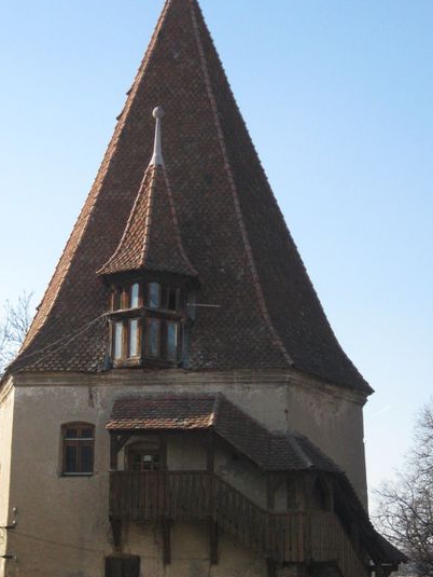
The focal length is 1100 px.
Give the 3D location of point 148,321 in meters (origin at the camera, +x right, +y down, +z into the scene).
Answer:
(-1.49, 0.73, 23.78)

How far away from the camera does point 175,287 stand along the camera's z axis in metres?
24.3

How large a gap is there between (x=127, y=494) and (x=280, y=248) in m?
8.34

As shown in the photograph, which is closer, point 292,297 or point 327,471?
point 327,471

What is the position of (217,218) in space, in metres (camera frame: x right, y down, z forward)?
(0.01, -1.68, 26.42)

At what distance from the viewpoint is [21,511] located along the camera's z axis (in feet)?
76.1

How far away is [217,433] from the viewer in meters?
21.9

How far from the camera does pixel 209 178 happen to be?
89.1ft

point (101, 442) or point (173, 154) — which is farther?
point (173, 154)

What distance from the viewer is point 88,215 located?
27.0 metres

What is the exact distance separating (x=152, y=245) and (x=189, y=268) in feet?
3.16

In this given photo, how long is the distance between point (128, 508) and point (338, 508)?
5.13 m

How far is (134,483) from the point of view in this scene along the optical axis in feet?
72.1

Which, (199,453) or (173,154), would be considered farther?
(173,154)

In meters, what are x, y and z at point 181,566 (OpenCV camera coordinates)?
(-0.72, 5.73, 22.37)

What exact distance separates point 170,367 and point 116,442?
2.21 m

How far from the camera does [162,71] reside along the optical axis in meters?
29.2

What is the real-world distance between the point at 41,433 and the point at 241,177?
8.44 metres

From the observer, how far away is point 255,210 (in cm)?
2738

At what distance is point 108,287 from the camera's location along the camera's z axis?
2491 cm

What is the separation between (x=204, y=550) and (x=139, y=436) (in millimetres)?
2725
